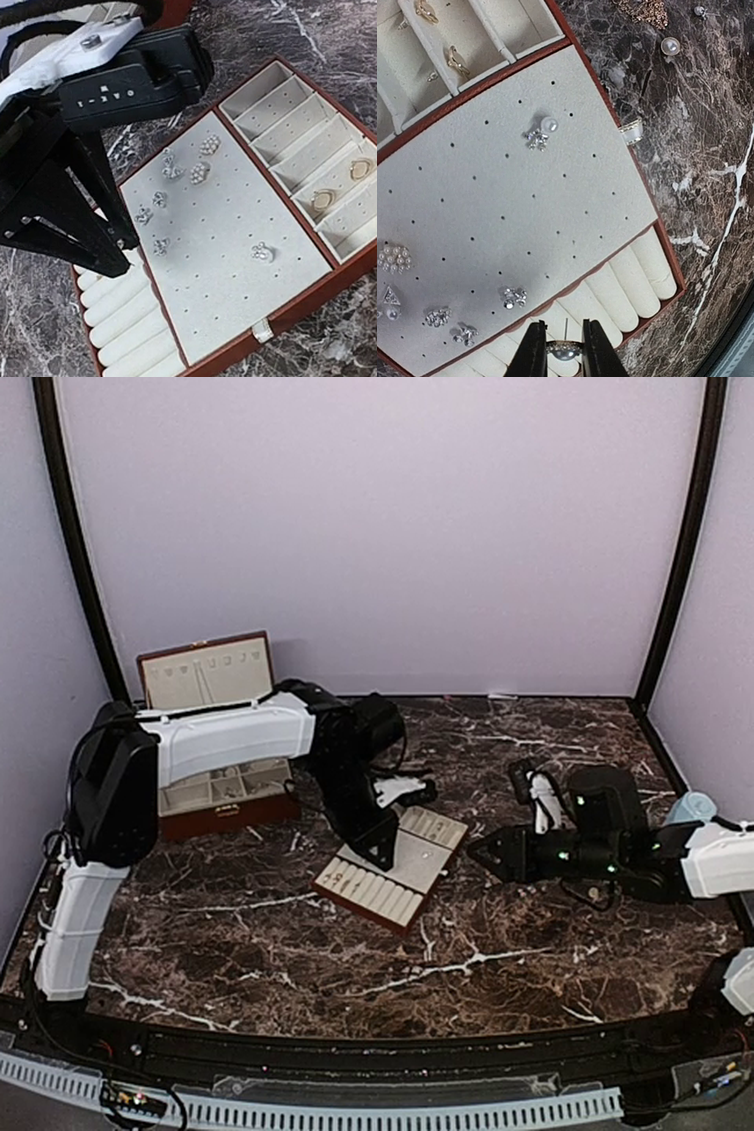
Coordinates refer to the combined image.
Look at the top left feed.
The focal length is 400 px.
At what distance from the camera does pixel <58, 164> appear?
I'd estimate 0.185 m.
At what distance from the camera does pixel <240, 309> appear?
I'd estimate 0.190 m.
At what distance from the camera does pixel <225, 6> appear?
I'd estimate 0.380 m.
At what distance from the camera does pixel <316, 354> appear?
I'd estimate 0.181 m.
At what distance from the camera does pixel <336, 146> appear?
I'd estimate 0.223 m.
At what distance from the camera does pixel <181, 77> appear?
I'd estimate 0.124 m.
